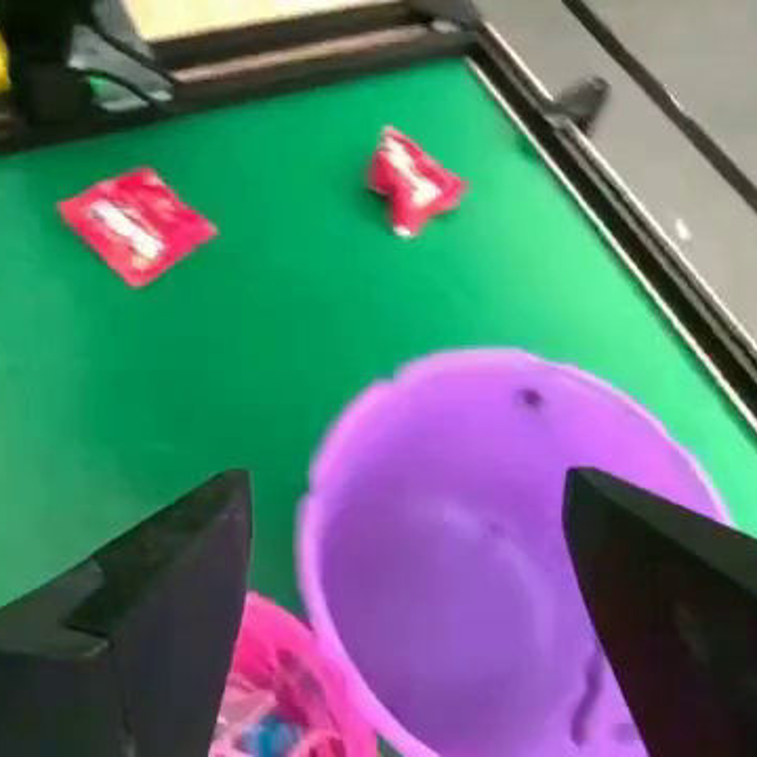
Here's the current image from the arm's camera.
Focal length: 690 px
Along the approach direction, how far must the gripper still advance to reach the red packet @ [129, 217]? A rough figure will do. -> about 39 centimetres
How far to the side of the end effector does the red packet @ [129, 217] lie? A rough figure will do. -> left by 17 centimetres
